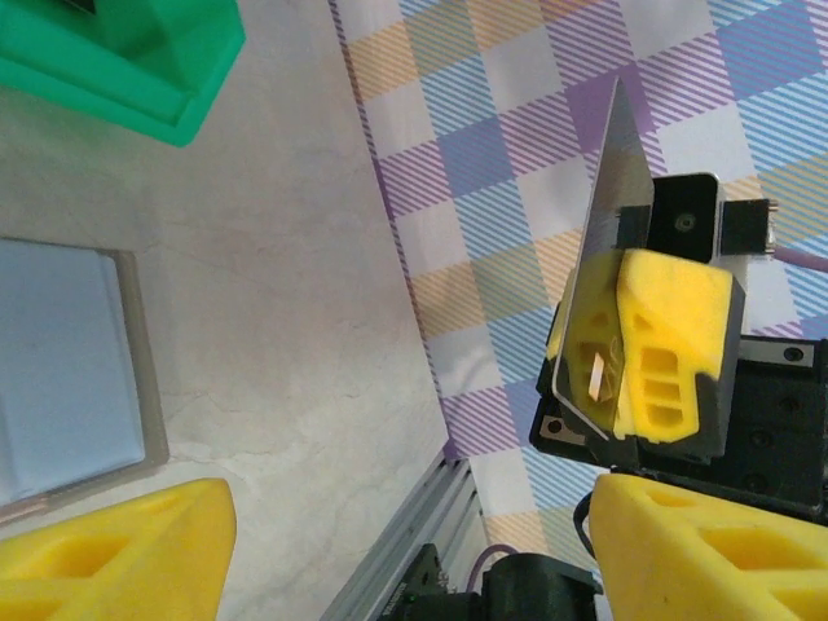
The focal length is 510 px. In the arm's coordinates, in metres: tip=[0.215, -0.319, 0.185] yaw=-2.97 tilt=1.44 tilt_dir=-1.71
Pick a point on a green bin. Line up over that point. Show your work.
Green bin: pixel (157, 91)
Spot straight below the gripper: left of the picture
Offset right in the picture ≈ -0.042 m, after correcting for the viewing angle (in raw pixels, the point is right of the landing spot)
Offset up in the picture ≈ 0.206 m
Picture right, in the arm's axes = (cos(yaw), sin(yaw)) = (cos(-2.97), sin(-2.97)) = (-0.985, -0.171)
Picture up, in the arm's axes = (-sin(yaw), cos(yaw)) = (0.171, -0.985)
Move = offset right * picture right + offset up * picture up = -0.042 * (-0.985, -0.171) + 0.206 * (0.171, -0.985) = (0.077, -0.196) m
Goal = tip + move = (0.215, -0.319) + (0.077, -0.196) = (0.292, -0.515) m
Length of the move = sqrt(0.077^2 + (-0.196)^2) = 0.211 m
Lined up already (within 0.02 m)? 0.211 >= 0.02, so no
